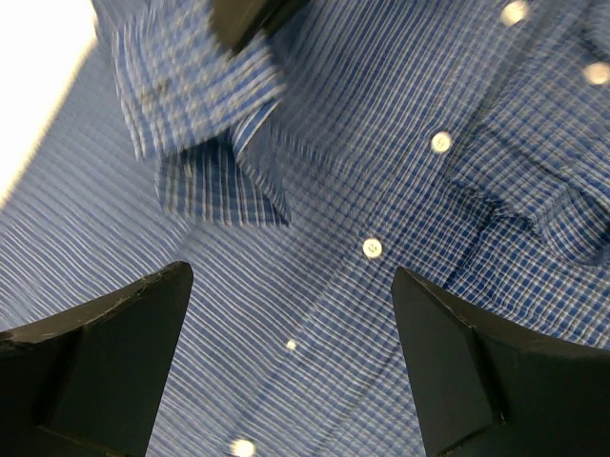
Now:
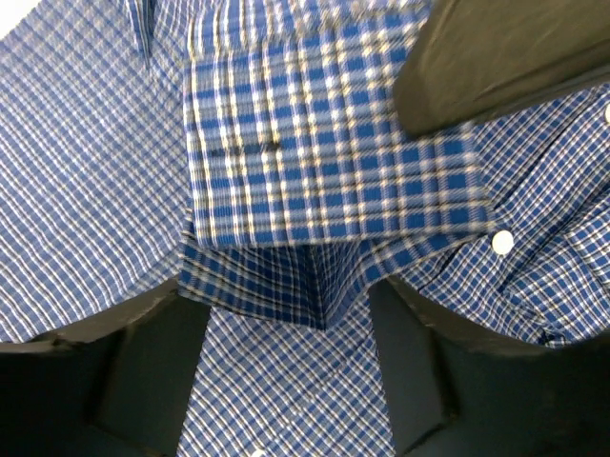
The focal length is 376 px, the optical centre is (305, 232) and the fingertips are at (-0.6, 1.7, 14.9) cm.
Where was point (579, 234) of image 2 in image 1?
[492, 116]
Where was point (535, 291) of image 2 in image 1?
[469, 171]
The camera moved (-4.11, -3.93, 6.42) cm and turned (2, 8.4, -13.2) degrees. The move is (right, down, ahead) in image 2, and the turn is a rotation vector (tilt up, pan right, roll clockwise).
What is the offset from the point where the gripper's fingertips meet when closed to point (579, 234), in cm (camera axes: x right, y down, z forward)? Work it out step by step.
Same point in image 1: (492, 116)
Lens distortion: small
Without the rotation = (492, 116) rotated by (-2, -8.4, 13.2) degrees = (445, 173)
Shift in x = 445 - 579 = -134 px
Pixels from centre = 445 - 305 = 140 px
Depth = (focal length × move right - pixels from centre × move ahead) / shift = (376 × (-4.11) - 140 × 6.42) / (-134) = (-1545.36 - 898.8) / (-134) = -2444.16 / (-134) = 18.2 cm
Right of the camera ≈ 13.5 cm
Down from the camera ≈ 0.1 cm
From the fingertips = (right, down, depth) - fingertips = (13.5, 0.1, 18.2) - (-0.6, 1.7, 14.9) = (14.1, -1.6, 3.3) cm
Between the fingers? no
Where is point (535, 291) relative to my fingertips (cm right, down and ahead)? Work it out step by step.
Same point in image 1: (469, 171)
Lens distortion: small
Without the rotation = (469, 171) rotated by (-2, -8.4, 13.2) degrees = (414, 218)
Shift in x = 414 - 535 = -121 px
Pixels from centre = 414 - 305 = 109 px
Depth = (focal length × move right - pixels from centre × move ahead) / shift = (376 × (-4.11) - 109 × 6.42) / (-121) = (-1545.36 - 699.78) / (-121) = -2245.14 / (-121) = 18.6 cm
Right of the camera = (x - centre x) × depth / focal length = (535 - 305) × 18.6 / 376 = 11.4 cm
Down from the camera = (y - centre y) × depth / focal length = (291 - 232) × 18.6 / 376 = 2.9 cm
From the fingertips = (right, down, depth) - fingertips = (11.4, 2.9, 18.6) - (-0.6, 1.7, 14.9) = (12.0, 1.2, 3.7) cm
Between the fingers? no
